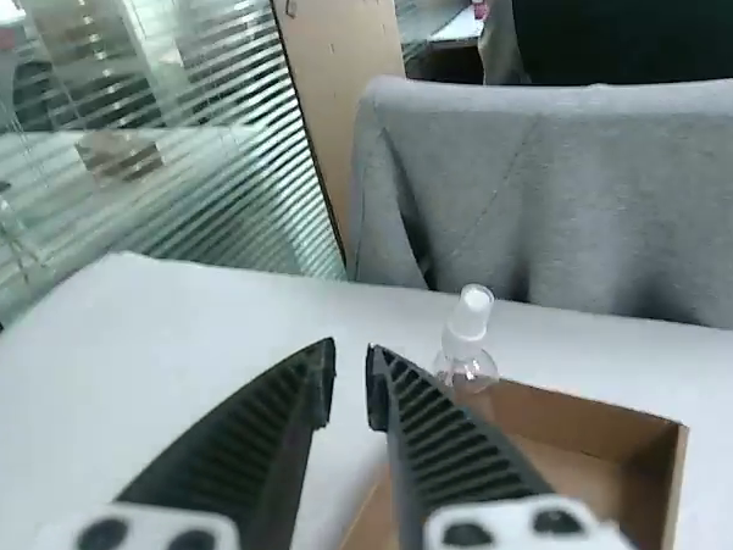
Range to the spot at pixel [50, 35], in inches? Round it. 26
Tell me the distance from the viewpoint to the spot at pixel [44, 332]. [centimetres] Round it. 61
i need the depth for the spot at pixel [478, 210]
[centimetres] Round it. 46
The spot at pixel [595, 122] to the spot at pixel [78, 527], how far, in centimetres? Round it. 38
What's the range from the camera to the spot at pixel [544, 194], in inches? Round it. 16
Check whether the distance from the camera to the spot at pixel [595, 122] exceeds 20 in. No
